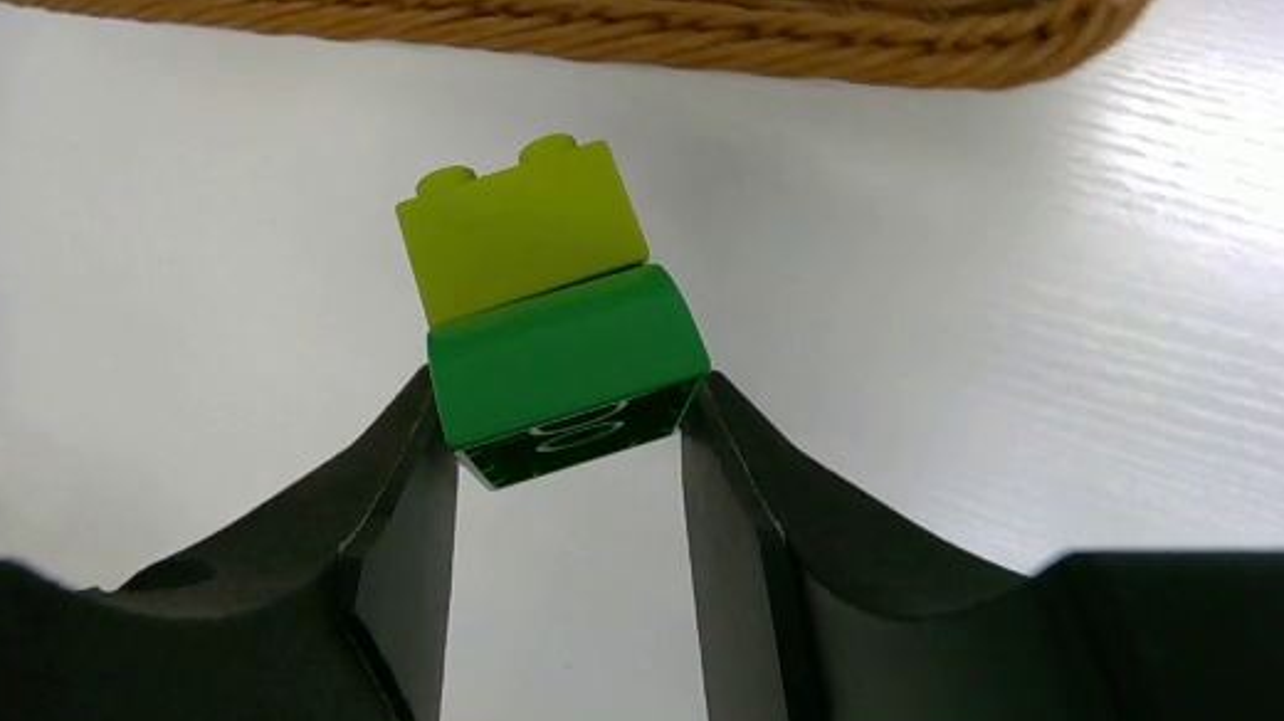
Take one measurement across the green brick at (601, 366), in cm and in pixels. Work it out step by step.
Physical size ≈ 3.2 cm
Edges: (441, 416), (698, 337)
Size in the image = √((698 − 441)² + (416 − 337)²) = 269 px
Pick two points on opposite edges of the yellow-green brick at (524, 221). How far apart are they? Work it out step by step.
Physical size ≈ 3.1 cm
Edges: (410, 256), (625, 191)
Size in the image = √((625 − 410)² + (256 − 191)²) = 225 px
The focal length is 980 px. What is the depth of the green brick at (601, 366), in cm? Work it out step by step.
Distance from the camera = focal length × physical size / size in the image = 980 × 3.2 / 269 = 11.7 cm
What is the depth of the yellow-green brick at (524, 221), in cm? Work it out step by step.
Distance from the camera = focal length × physical size / size in the image = 980 × 3.1 / 225 = 13.5 cm
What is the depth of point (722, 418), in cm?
11.8
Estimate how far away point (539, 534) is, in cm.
35.2
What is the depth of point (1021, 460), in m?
0.282
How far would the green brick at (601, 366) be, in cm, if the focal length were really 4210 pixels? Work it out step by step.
Distance from the camera = focal length × physical size / size in the image = 4210 × 3.2 / 269 = 50.1 cm
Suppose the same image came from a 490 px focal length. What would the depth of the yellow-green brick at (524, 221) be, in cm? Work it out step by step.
Distance from the camera = focal length × physical size / size in the image = 490 × 3.1 / 225 = 6.8 cm
